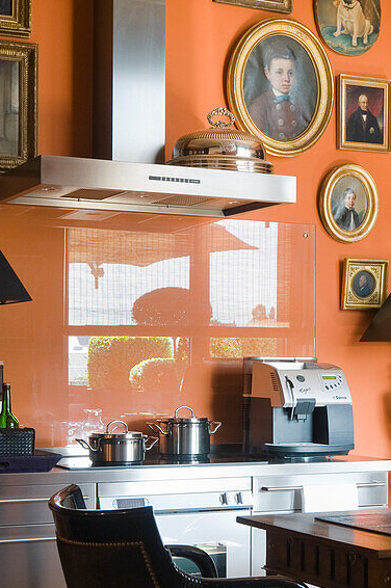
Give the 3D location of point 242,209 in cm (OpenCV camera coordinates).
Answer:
(20, -36, 474)

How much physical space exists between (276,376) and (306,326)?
1.95 ft

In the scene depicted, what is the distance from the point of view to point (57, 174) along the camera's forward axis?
156 inches

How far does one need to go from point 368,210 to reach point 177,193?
1.34m

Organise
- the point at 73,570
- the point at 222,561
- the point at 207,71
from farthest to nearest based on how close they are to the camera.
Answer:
1. the point at 207,71
2. the point at 222,561
3. the point at 73,570

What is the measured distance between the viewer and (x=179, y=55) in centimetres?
488

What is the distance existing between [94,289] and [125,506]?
3.21 feet

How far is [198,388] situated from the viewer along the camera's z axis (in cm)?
480

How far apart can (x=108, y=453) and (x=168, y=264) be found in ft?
3.24

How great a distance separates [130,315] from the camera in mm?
4685

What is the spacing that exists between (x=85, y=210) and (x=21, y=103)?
50cm

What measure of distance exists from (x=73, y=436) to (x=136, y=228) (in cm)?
93

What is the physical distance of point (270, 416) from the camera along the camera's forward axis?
14.9 ft

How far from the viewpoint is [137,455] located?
4.21m

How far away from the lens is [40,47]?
4587mm

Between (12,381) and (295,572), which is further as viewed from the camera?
(12,381)

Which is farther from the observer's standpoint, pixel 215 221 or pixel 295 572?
pixel 215 221

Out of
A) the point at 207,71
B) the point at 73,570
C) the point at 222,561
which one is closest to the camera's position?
the point at 73,570

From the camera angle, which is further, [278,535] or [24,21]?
[24,21]

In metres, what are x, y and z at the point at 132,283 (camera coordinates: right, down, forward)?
(-0.27, -0.05, 4.70)

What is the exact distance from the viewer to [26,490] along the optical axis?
153 inches

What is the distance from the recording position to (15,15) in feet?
14.9

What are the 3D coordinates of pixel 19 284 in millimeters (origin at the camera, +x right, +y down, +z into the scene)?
(-641, -35, 4009)
